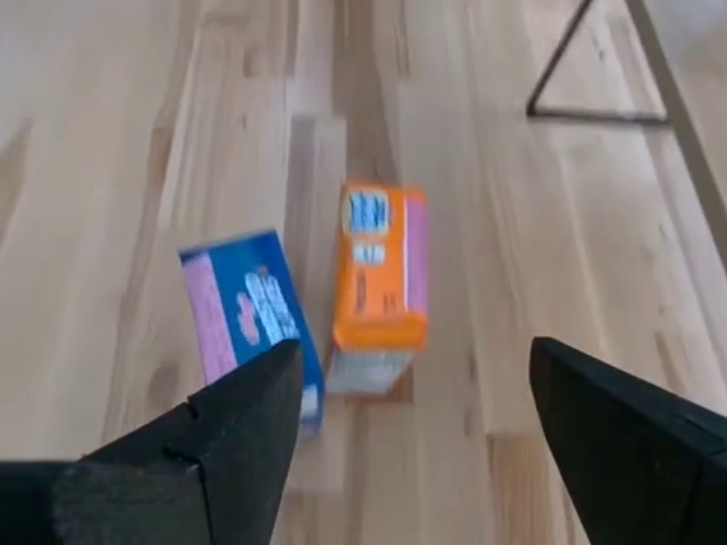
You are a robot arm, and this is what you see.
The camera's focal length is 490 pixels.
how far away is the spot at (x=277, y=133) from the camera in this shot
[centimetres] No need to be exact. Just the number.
39

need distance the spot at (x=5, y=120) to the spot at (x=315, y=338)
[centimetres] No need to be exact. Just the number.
29

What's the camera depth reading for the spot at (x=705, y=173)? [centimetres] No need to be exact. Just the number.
23

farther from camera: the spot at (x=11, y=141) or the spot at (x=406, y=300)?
spot at (x=11, y=141)

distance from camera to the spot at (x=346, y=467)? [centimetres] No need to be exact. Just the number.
29

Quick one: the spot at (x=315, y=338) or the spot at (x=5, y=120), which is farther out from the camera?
spot at (x=5, y=120)

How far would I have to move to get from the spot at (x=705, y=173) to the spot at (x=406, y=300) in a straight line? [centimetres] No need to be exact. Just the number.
16

